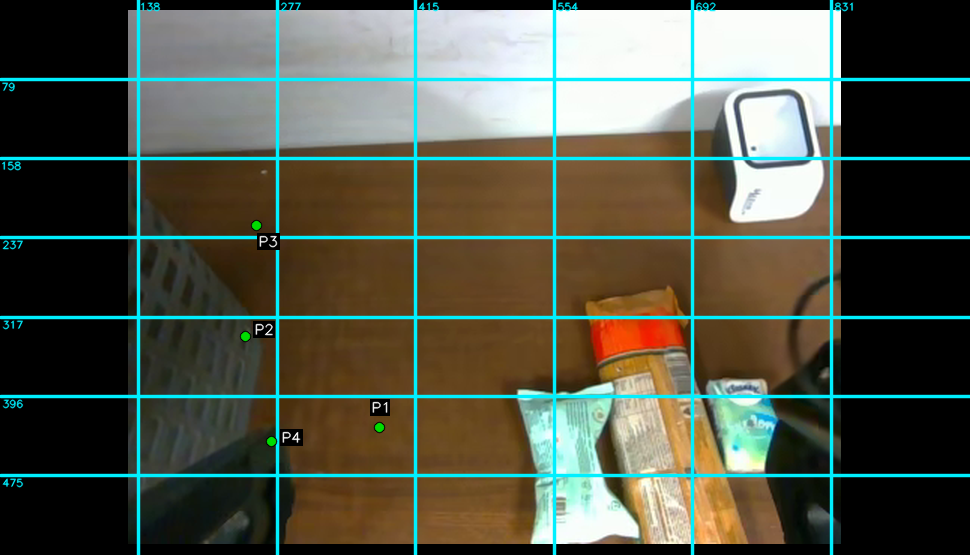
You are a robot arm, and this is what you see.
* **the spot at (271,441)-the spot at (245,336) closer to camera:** The spot at (271,441)
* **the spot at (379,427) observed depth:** 0.467m
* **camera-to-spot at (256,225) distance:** 0.610m
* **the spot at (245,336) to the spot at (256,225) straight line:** 0.181m
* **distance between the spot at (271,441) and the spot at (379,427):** 0.390m
